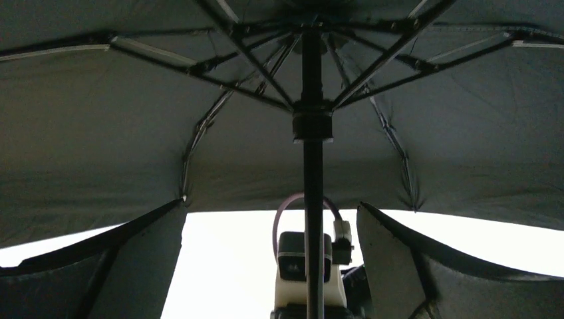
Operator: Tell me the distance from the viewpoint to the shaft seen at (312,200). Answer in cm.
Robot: approximately 15.4 cm
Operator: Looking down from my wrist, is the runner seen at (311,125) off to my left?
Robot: no
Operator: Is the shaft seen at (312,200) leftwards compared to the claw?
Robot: no
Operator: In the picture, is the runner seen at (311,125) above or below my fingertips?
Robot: above
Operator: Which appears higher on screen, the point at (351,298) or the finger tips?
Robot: the finger tips
